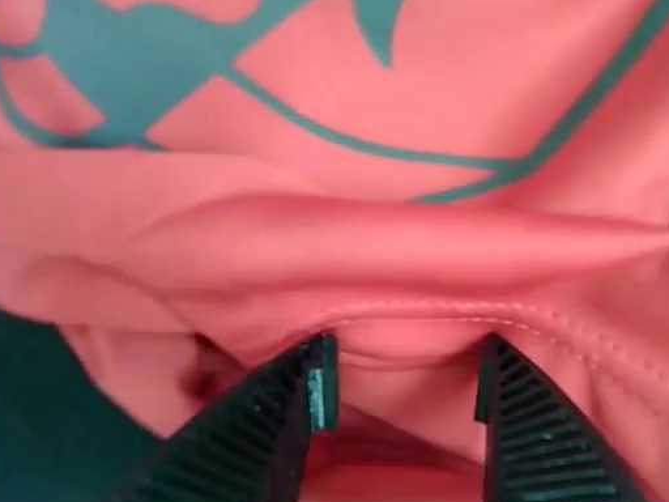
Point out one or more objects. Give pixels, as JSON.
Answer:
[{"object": "red shirt", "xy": [375, 243]}]

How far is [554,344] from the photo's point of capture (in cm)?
12.9

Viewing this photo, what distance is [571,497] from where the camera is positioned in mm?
82

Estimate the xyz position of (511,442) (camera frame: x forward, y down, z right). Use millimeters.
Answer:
(94, 31, 29)

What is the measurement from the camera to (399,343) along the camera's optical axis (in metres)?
0.133

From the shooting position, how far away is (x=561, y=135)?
12.4cm

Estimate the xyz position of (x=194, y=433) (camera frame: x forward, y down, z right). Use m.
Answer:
(0.098, 0.030, -0.023)

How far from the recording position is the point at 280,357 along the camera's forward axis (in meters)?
0.118

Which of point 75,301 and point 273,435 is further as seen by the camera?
point 75,301

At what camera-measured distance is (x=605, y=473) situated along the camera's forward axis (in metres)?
0.086

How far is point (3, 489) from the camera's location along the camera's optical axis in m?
0.158

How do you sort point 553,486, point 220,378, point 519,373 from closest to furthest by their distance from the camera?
1. point 553,486
2. point 519,373
3. point 220,378

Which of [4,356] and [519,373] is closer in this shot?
[519,373]

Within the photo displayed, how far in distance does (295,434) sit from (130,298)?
5.1cm

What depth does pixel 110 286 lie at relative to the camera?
133mm

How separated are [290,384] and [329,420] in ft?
0.047

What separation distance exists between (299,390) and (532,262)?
0.053 meters
